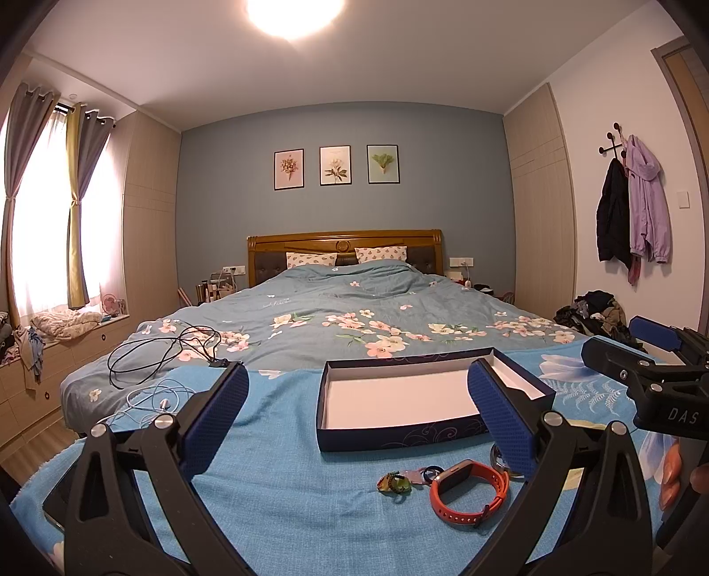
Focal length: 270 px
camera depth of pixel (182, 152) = 234.9 cm.
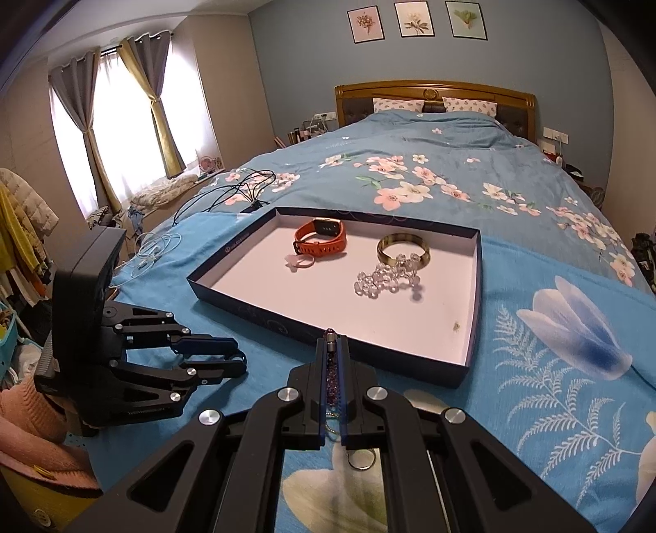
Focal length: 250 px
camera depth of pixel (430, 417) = 7.1 cm.
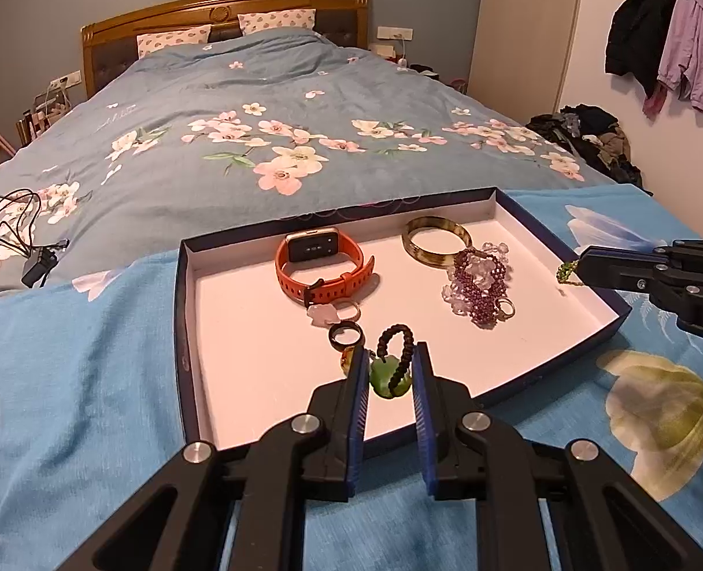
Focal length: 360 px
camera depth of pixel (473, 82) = 224.1 cm.
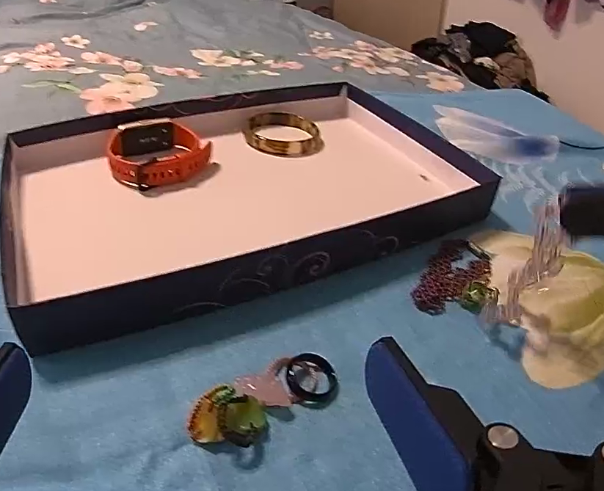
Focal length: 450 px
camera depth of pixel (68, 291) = 20.3 cm.
